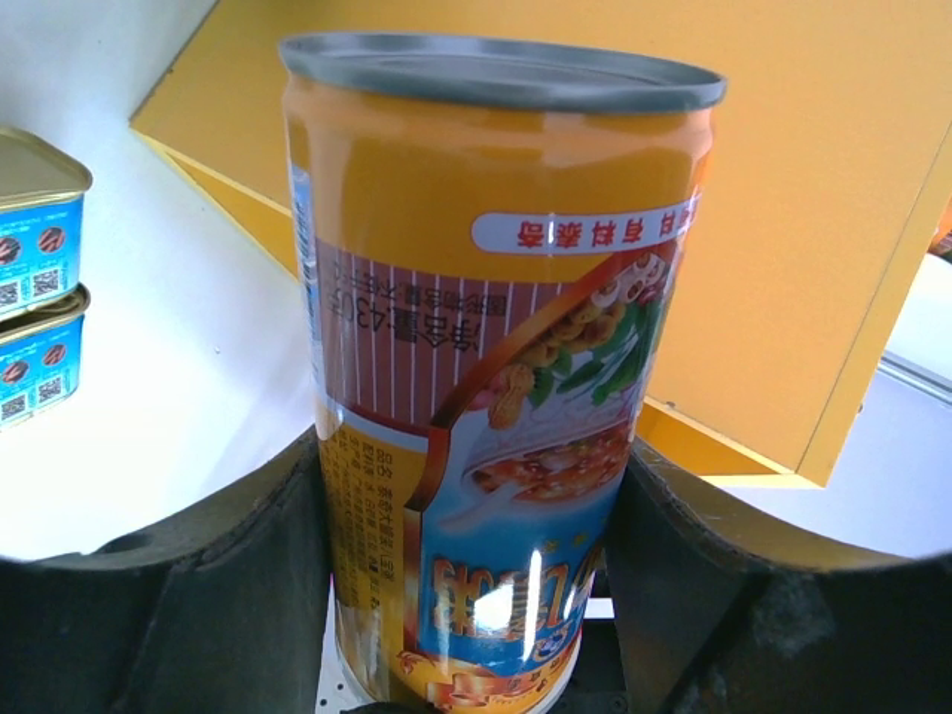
In the approach direction, what's the distance between the fingertips and the tin @ (45, 185)?
(A) 54.2 centimetres
(B) 30.3 centimetres
(C) 9.5 centimetres
(D) 16.9 centimetres
=> C
Relative to the hand, does the tin @ (45, 185) fall on the left or right?
(A) right
(B) left
=> B
